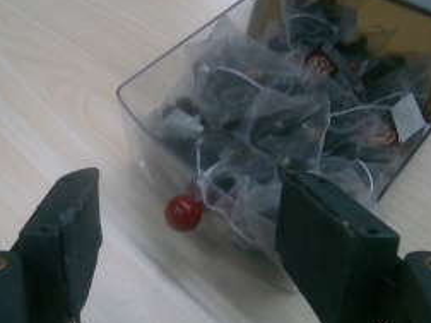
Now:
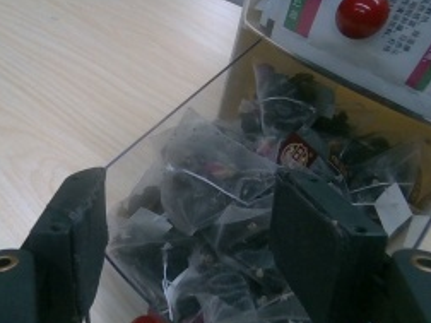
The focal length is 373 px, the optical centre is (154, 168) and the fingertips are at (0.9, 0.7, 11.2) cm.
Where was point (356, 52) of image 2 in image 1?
out of view
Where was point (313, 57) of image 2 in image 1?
out of view
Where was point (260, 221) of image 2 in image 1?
[286, 118]
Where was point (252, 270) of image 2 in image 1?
[278, 160]
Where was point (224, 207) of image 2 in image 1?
[255, 102]
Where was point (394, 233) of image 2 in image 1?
[407, 142]
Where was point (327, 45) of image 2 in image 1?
out of view
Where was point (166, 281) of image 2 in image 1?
[199, 172]
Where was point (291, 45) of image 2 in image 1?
out of view
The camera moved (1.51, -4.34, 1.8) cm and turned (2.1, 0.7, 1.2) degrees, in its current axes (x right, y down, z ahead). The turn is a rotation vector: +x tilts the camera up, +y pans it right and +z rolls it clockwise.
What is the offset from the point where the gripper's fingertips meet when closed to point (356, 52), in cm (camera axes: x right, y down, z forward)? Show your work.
In image 1: out of view, so can't triangulate
Estimated depth ≈ 15.0 cm
Right of the camera = (x - centre x) * depth / focal length = (356 - 154) * 15.0 / 373 = 8.1 cm
Down from the camera = (y - centre y) * depth / focal length = (52 - 168) * 15.0 / 373 = -4.7 cm
Offset = (right, down, depth) - fingertips = (8.1, -4.7, 15.0) - (0.9, 0.7, 11.2) = (7.2, -5.4, 3.8) cm
Between the fingers? no
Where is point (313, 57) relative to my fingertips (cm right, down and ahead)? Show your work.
In image 1: out of view, so can't triangulate
Estimated depth ≈ 16.6 cm
Right of the camera = (x - centre x) * depth / focal length = (313 - 154) * 16.6 / 373 = 7.1 cm
Down from the camera = (y - centre y) * depth / focal length = (57 - 168) * 16.6 / 373 = -4.9 cm
Offset = (right, down, depth) - fingertips = (7.1, -4.9, 16.6) - (0.9, 0.7, 11.2) = (6.2, -5.6, 5.4) cm
Between the fingers? no
